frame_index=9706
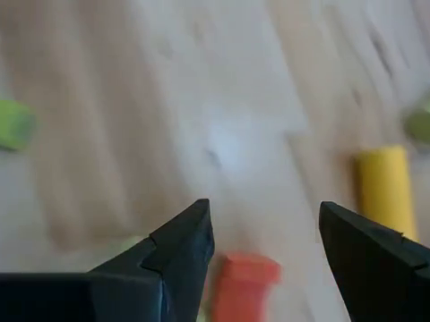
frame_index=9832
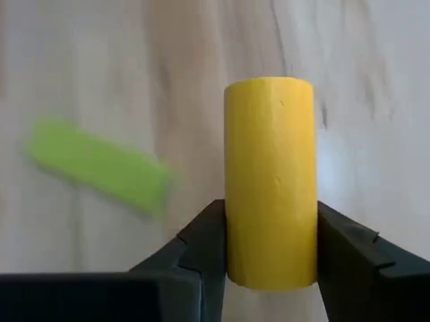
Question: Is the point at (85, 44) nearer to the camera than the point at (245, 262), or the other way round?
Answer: The point at (245, 262).

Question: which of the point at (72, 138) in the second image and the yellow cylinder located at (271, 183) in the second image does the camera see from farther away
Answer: The point at (72, 138) in the second image.

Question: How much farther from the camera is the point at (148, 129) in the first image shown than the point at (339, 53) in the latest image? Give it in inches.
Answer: 1.2 inches.

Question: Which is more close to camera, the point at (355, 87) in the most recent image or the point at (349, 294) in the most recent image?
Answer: The point at (349, 294) in the most recent image.

